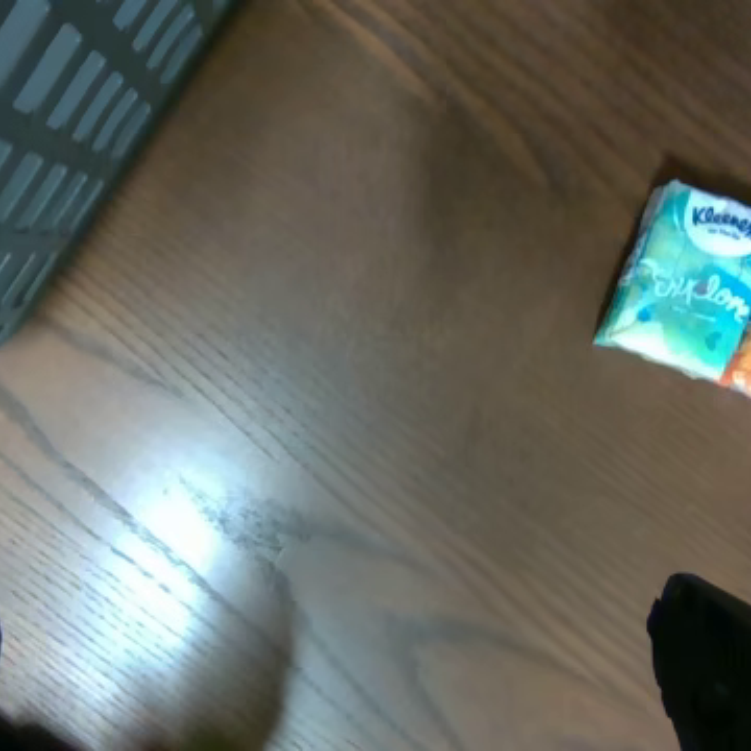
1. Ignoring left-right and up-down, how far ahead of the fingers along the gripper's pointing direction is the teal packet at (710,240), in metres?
~0.207 metres
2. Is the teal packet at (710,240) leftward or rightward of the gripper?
right
